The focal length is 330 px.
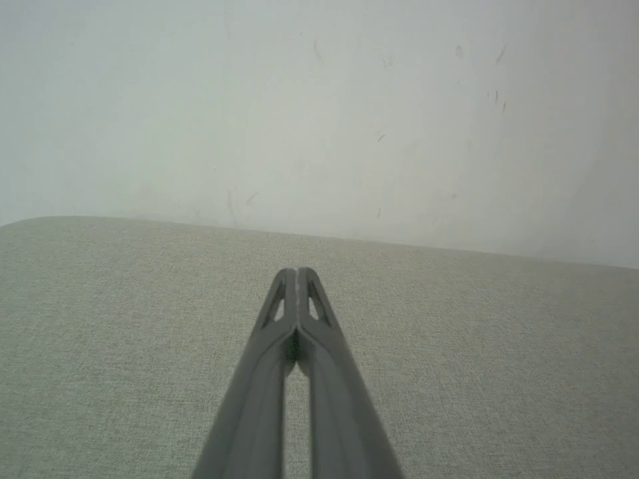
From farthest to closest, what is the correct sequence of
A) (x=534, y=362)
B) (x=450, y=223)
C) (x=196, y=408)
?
1. (x=450, y=223)
2. (x=534, y=362)
3. (x=196, y=408)

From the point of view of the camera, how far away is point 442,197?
578 millimetres

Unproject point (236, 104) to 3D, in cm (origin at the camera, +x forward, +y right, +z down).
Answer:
(48.3, -12.6, -20.4)

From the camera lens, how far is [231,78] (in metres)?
0.463

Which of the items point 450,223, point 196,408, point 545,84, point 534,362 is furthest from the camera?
point 450,223

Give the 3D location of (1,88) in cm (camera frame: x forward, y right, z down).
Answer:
(44.7, -48.2, -22.9)

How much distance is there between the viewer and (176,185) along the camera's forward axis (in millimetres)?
544

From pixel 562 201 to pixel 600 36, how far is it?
264 millimetres

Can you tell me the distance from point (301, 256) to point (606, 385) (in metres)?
0.287

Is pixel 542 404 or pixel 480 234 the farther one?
pixel 480 234

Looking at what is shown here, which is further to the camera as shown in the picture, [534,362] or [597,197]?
[597,197]

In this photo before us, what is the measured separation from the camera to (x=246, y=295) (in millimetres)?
299

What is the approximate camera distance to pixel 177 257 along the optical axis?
34.8 centimetres

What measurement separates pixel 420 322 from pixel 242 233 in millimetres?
235

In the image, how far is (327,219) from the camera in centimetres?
58.9

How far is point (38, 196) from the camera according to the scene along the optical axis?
1.773ft

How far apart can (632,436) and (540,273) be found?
20.8 cm

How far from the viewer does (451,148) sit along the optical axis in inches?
20.96

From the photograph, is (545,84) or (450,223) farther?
(450,223)

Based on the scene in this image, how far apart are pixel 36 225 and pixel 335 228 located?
43.9cm

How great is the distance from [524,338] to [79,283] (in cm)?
40.4

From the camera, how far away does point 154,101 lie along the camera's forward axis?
1.553ft

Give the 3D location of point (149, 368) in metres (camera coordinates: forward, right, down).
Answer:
(0.221, -0.118, 0.090)
